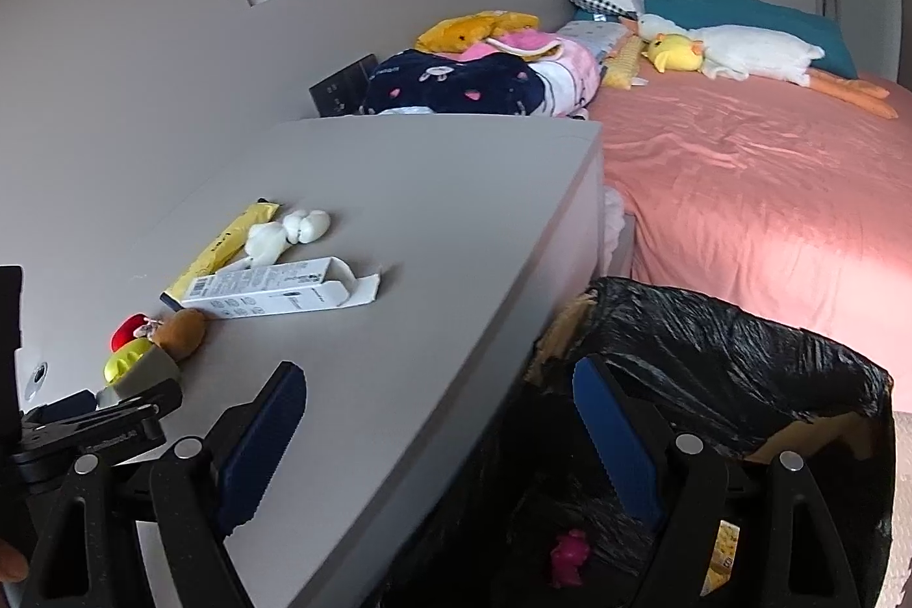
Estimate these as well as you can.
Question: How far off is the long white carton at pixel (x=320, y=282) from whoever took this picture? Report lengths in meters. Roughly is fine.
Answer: Along the camera's viewing axis, the long white carton at pixel (x=320, y=282) is 0.24 meters out.

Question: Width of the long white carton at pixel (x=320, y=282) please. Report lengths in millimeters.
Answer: The long white carton at pixel (x=320, y=282) measures 34 millimeters across.

